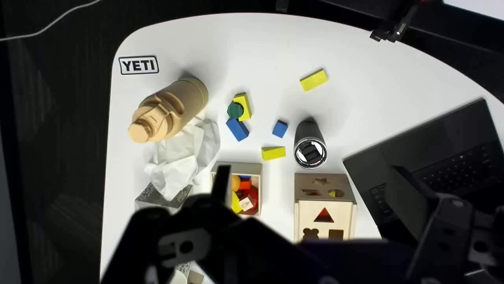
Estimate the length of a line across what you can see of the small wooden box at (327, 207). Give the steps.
Physical span ≈ 13.8 cm
Opposite edges: (294, 207), (356, 207)
Apparent span = 356 − 294 = 62 px
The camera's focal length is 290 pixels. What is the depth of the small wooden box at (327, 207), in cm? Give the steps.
Depth = focal length × physical span ÷ apparent span = 290 × 13.8 ÷ 62 = 64.5 cm
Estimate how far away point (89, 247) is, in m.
2.175
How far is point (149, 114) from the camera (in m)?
0.534
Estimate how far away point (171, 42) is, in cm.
69.2
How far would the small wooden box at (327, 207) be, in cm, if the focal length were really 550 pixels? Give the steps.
Depth = focal length × physical span ÷ apparent span = 550 × 13.8 ÷ 62 = 122.4 cm
